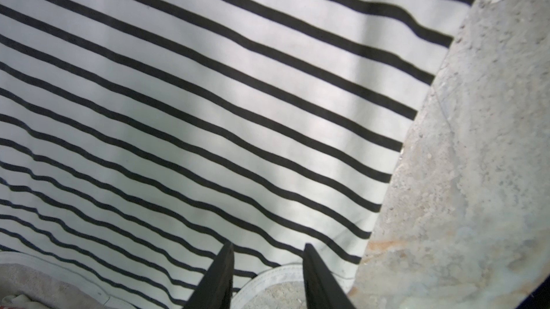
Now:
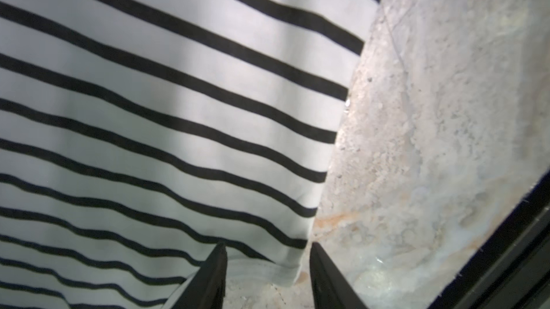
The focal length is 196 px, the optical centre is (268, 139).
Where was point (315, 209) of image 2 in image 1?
[370, 233]
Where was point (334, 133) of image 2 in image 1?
[390, 175]
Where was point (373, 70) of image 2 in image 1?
[423, 129]
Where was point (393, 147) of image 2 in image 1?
[440, 190]
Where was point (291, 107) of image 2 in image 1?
[357, 153]
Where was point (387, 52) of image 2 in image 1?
[436, 116]
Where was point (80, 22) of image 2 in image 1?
[220, 89]
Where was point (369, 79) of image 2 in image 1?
[420, 136]
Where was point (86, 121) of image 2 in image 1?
[210, 150]
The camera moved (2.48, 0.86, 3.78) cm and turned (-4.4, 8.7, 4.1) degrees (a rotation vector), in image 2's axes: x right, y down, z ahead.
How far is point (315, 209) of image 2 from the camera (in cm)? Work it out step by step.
Same point in image 1: (370, 233)
Lens distortion: small, but non-square pixels can throw off triangulation
Depth ≈ 10.6 cm
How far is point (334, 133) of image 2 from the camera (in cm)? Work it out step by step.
Same point in image 1: (390, 175)
Lens distortion: small
Without the rotation = (390, 175) rotated by (4.4, -8.7, -4.1) degrees = (353, 150)
Shift in x = 353 − 334 = 19 px
Pixels from centre = 353 − 268 = 85 px
Depth = (focal length × move right − pixels from centre × move ahead) / shift = (196 × 2.48 − 85 × 3.78) / 19 = (486.08 − 321.3) / 19 = 164.78 / 19 = 8.7 cm
